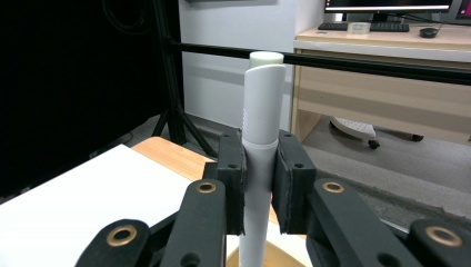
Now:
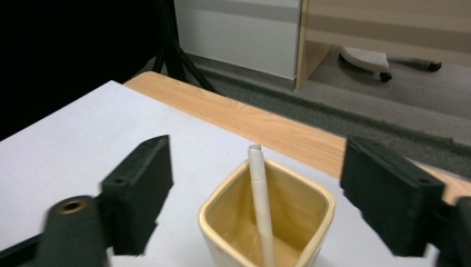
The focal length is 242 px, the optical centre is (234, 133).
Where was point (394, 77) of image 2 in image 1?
[382, 145]
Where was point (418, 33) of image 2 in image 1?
[397, 110]
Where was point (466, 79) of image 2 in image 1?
[447, 150]
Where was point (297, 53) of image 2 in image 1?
[290, 120]
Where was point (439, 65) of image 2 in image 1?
[421, 136]
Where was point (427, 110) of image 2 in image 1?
[415, 178]
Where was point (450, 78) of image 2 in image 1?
[433, 148]
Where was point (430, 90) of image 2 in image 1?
[416, 159]
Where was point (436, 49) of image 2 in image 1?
[414, 124]
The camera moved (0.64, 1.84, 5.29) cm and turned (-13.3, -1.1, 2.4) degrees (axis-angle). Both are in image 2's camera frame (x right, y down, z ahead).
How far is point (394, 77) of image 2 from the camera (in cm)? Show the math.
Match in image 1: (382, 145)
Lens distortion: small
With the camera's turn undone = (382, 145) rotated by (13.3, 1.1, -2.4) degrees = (391, 82)
Parallax in y = 82 - 77 = 5 px, too small to triangulate
Depth ~ 156.5 cm
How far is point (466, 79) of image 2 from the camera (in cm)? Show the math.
Match in image 1: (447, 150)
Lens distortion: small
With the camera's turn undone = (447, 150) rotated by (13.3, 1.1, -2.4) degrees = (458, 84)
Parallax in x = 458 - 466 = -8 px, too small to triangulate
Depth ~ 147.8 cm
